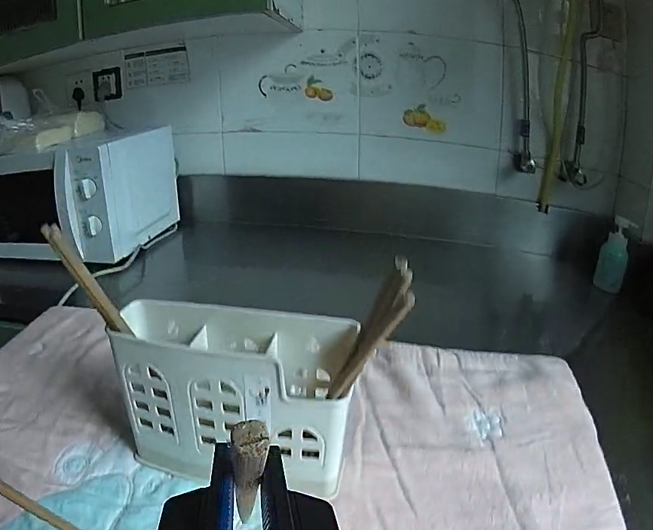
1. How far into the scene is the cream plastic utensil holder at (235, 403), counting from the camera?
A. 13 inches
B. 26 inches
A
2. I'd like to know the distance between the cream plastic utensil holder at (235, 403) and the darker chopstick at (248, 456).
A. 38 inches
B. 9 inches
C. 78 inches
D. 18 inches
B
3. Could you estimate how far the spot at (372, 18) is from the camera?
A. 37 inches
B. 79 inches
A
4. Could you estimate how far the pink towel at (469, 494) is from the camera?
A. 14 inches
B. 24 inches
A
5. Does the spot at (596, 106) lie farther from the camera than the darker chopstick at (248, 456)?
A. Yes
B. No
A
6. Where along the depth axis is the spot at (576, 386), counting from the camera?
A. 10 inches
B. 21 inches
B
